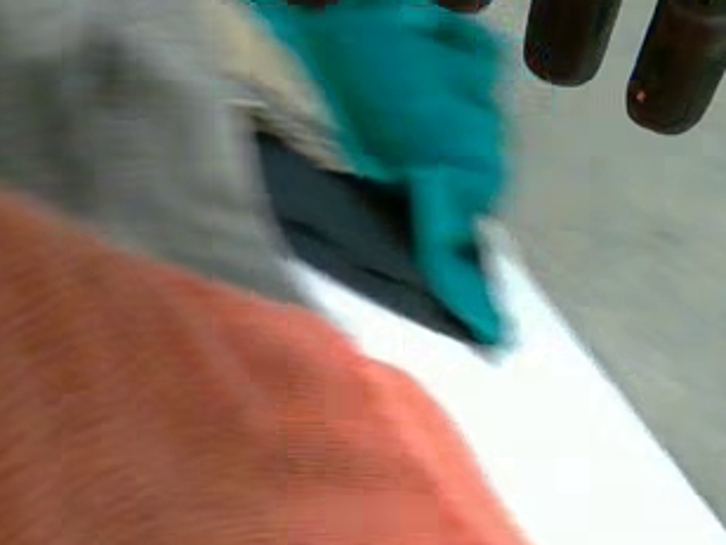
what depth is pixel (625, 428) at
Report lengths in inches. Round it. 26 inches
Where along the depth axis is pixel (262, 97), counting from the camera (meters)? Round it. 0.47 meters
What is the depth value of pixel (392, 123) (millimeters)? 520 millimeters
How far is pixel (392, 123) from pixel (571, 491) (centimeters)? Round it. 22 centimeters
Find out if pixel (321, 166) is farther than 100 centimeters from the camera nope
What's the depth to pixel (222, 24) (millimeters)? 474 millimeters
